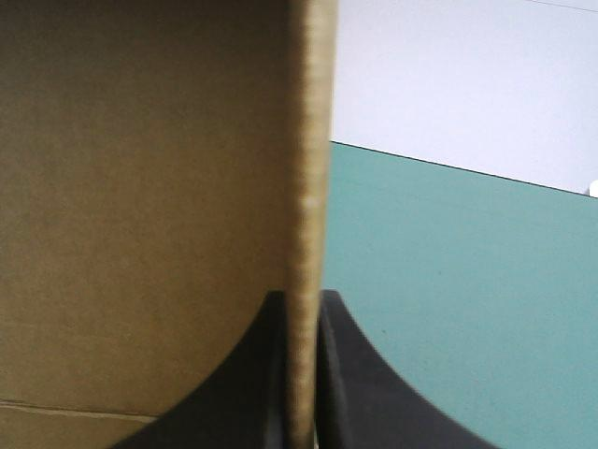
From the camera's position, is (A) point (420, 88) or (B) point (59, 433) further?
(A) point (420, 88)

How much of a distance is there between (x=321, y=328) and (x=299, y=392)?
0.043ft

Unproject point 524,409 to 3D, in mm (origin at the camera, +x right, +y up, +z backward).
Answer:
(198, -180, -407)

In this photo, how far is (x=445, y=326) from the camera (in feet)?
1.47

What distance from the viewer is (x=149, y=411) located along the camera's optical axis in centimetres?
19.6

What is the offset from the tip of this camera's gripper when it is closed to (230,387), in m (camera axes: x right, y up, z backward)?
(-0.012, 0.002, 0.047)

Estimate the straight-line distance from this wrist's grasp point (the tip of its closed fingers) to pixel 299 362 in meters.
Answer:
0.03

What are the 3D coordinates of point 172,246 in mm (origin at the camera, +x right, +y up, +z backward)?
(-49, -17, -182)

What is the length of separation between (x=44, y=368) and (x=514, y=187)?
500 mm

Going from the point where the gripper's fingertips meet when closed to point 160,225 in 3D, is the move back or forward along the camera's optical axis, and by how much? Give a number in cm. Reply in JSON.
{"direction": "forward", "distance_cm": 5.8}

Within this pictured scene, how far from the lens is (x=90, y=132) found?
176 mm

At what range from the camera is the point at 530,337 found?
1.451 ft

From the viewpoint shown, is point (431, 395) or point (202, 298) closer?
point (202, 298)

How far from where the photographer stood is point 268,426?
0.06 m

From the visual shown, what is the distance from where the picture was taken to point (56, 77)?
0.17 m

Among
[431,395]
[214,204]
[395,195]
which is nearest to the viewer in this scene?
[214,204]

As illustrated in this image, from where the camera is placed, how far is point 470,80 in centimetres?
54.5

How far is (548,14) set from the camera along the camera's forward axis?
20.49 inches

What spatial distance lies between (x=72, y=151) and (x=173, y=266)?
58 millimetres

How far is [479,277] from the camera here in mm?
475

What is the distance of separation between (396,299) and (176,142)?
0.34 m

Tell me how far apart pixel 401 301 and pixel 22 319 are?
348 mm

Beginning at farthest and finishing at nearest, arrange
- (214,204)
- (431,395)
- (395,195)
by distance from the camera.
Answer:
(395,195) → (431,395) → (214,204)

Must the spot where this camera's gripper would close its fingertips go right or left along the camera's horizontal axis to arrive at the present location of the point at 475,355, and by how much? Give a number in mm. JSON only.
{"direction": "right", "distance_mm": 163}

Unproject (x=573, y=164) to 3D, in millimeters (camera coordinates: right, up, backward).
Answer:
(319, 45, -540)

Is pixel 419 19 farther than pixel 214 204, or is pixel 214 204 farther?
pixel 419 19

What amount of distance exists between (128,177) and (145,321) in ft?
0.20
